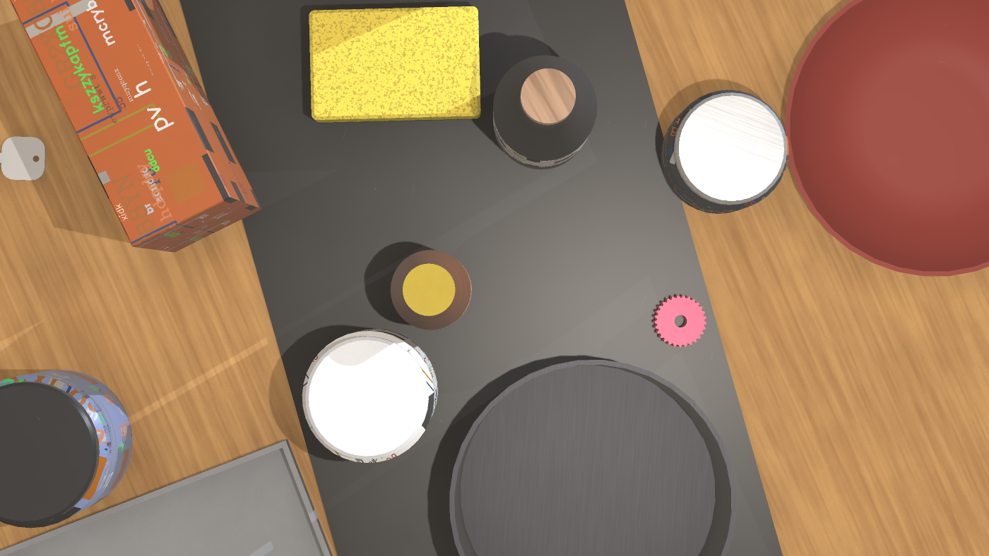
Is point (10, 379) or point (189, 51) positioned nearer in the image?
point (10, 379)

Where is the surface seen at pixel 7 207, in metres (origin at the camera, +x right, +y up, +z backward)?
(-0.305, 0.044, -1.781)

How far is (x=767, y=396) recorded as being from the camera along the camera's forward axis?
1.781 metres

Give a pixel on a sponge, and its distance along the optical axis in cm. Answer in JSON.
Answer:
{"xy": [395, 64], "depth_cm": 174.3}

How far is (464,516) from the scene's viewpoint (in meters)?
1.773

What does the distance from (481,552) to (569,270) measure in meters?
0.184

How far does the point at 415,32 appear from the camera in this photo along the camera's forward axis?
1.743 meters

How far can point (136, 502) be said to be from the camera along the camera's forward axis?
5.779ft

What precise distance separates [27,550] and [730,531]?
0.441 metres

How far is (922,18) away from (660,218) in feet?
0.670

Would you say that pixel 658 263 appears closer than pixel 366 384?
No

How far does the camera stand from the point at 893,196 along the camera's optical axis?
177.7cm

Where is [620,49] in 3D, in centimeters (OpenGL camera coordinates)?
(7.9, 14.3, -177.9)

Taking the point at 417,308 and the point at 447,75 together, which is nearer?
the point at 417,308

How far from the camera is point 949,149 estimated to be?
1778 mm

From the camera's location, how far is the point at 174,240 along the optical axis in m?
1.682

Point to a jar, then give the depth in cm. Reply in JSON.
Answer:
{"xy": [369, 395], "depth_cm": 164.9}

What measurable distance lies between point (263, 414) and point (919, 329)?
16.28 inches

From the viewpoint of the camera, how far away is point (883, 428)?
5.842 ft
